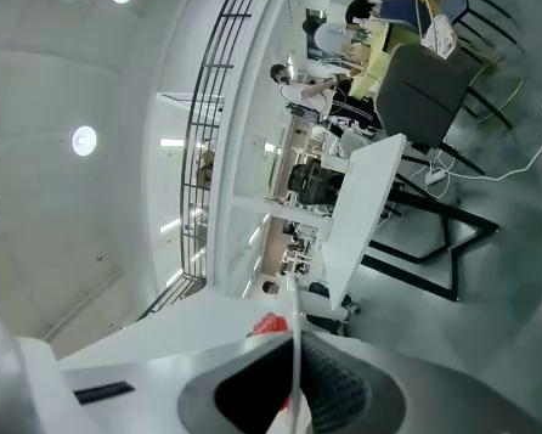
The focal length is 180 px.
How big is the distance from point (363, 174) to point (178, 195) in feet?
23.572

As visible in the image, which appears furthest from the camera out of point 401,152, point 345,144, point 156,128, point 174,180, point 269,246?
point 269,246

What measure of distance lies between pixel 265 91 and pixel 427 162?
389.0 cm

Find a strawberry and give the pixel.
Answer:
[267, 326]

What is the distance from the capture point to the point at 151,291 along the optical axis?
5.545 metres

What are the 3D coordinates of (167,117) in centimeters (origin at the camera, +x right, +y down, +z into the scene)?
(-319.6, -307.2, 512.8)

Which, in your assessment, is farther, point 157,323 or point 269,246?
point 269,246

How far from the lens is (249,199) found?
385.0cm

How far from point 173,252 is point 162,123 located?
186.14 inches

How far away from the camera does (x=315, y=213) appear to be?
3695mm

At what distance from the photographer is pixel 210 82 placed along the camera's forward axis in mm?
3657

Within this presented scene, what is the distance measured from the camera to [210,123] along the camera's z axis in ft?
12.983

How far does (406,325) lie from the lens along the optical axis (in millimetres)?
957

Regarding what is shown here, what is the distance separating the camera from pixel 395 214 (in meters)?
1.633

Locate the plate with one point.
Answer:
(294, 339)

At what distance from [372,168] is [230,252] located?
4.396 meters

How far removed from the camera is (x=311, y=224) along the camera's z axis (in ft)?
12.107

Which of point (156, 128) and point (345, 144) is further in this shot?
point (156, 128)

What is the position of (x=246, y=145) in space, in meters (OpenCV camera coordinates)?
(-0.549, -1.539, 3.916)
